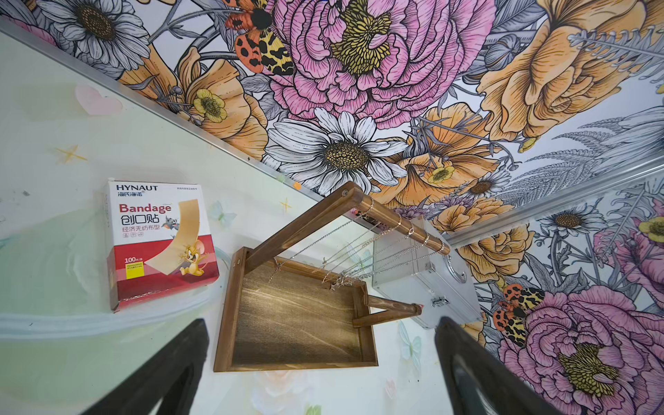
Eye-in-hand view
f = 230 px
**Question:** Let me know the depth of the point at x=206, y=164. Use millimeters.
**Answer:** It's about 422 millimetres away.

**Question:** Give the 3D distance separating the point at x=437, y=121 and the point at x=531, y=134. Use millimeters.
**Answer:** Around 227 millimetres.

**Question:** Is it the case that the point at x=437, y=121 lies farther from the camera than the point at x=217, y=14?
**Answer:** Yes

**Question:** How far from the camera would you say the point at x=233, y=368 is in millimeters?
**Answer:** That's 281 millimetres.

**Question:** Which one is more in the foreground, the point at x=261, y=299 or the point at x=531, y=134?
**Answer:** The closer one is the point at x=261, y=299.

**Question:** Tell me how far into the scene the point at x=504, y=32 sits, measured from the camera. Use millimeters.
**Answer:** 354 millimetres from the camera.

